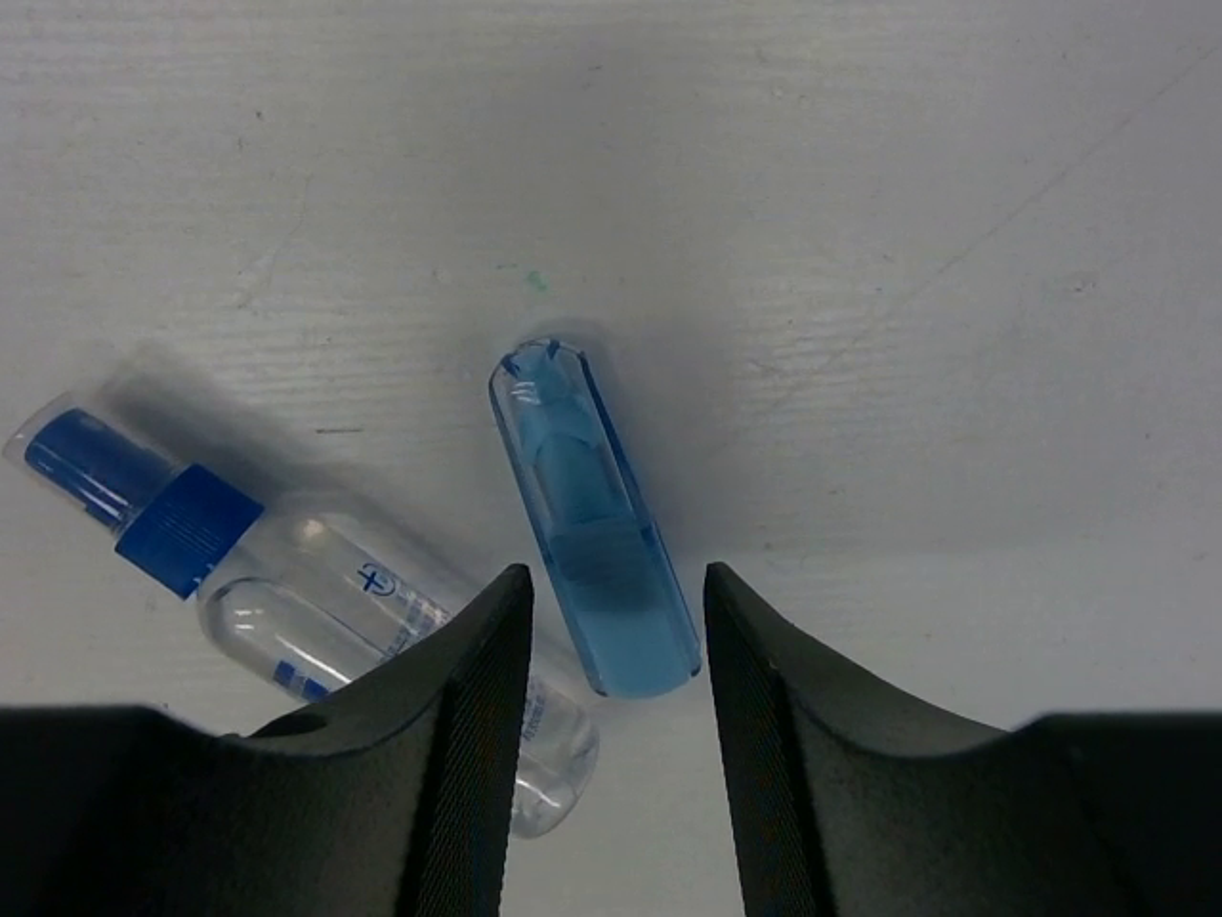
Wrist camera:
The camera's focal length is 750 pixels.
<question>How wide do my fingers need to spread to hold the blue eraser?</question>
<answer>2.3cm</answer>
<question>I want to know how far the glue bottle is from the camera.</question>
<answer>14.8cm</answer>
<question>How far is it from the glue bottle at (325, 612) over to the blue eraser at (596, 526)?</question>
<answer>5.6cm</answer>
